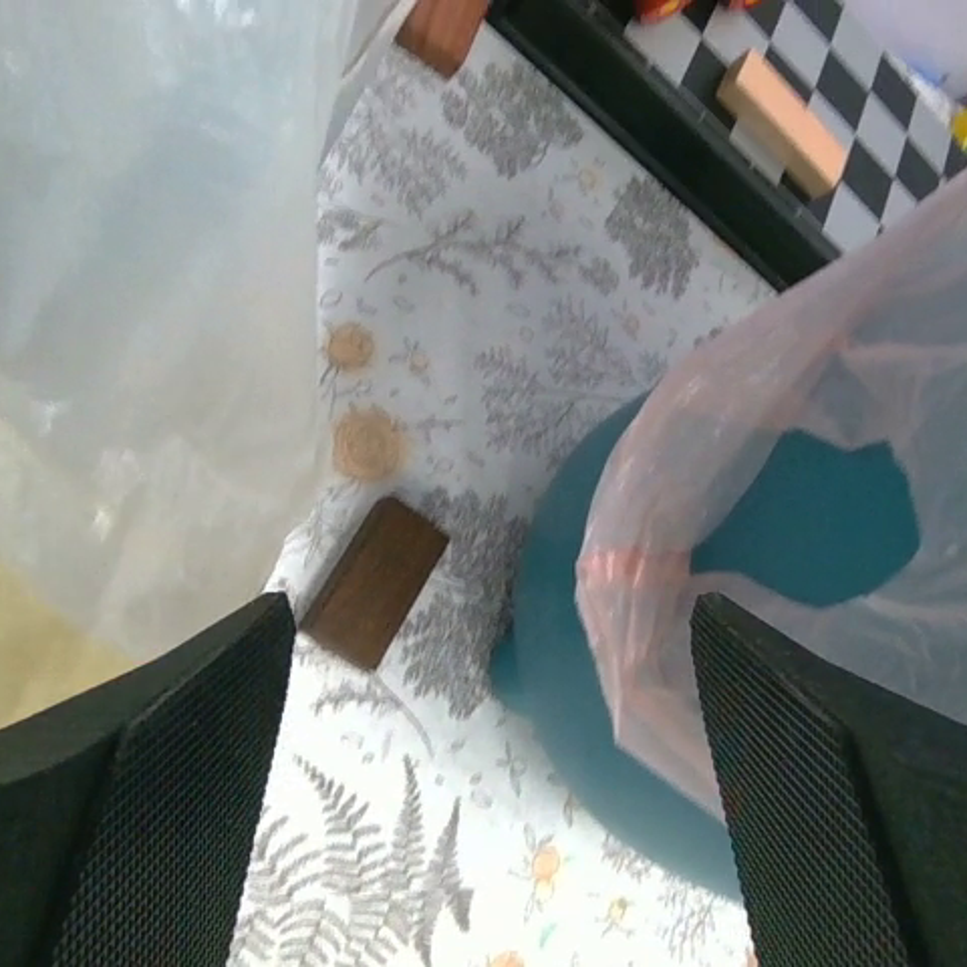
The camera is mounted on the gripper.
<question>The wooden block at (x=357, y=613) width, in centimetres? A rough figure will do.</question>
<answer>approximately 3 centimetres</answer>
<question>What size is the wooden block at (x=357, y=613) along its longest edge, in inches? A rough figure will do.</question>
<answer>approximately 2 inches</answer>
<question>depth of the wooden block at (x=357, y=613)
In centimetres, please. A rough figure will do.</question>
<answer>approximately 31 centimetres</answer>
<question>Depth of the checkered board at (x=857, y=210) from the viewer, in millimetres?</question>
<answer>approximately 460 millimetres</answer>
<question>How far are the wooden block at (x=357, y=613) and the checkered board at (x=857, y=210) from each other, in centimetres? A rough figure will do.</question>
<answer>approximately 34 centimetres</answer>
